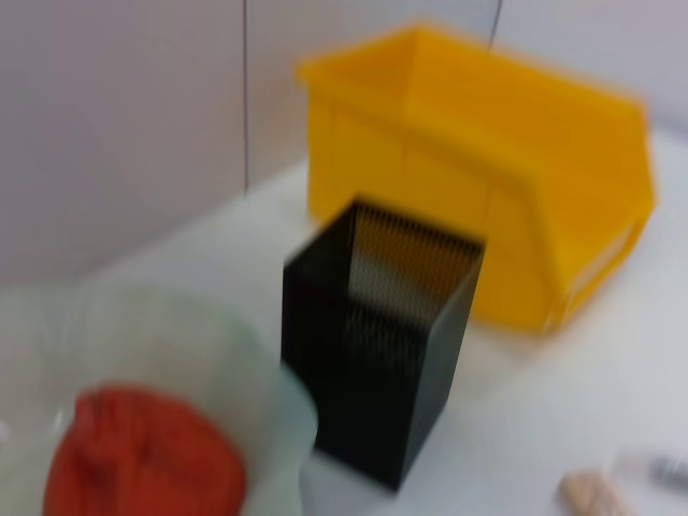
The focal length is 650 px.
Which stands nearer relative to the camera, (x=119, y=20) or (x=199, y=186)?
(x=119, y=20)

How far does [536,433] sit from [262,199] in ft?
0.634

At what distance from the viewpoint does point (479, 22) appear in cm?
47.6

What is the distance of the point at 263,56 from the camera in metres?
0.342

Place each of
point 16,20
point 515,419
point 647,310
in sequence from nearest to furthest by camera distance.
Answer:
point 16,20, point 515,419, point 647,310

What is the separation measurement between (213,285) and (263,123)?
0.103 m

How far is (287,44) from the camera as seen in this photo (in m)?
0.351

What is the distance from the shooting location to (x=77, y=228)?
0.302 meters

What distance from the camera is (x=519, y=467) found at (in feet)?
0.849

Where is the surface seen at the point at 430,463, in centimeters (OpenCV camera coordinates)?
(3.7, 8.0, 25.8)

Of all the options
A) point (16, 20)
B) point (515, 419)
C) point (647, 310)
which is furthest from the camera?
point (647, 310)

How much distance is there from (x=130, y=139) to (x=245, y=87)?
0.072 meters

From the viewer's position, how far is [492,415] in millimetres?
277

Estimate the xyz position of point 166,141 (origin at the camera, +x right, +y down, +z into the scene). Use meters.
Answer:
(-0.083, -0.058, 0.319)

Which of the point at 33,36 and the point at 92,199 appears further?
the point at 92,199

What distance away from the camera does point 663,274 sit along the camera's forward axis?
1.169 feet

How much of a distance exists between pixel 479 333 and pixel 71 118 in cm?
20.5

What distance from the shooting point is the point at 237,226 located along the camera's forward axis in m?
0.355

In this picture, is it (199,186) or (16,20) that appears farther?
(199,186)

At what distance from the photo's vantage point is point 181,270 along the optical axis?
325 mm

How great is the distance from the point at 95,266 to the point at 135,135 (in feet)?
0.219

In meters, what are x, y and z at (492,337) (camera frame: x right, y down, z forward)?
(0.074, 0.036, 0.310)

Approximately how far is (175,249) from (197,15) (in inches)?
4.47
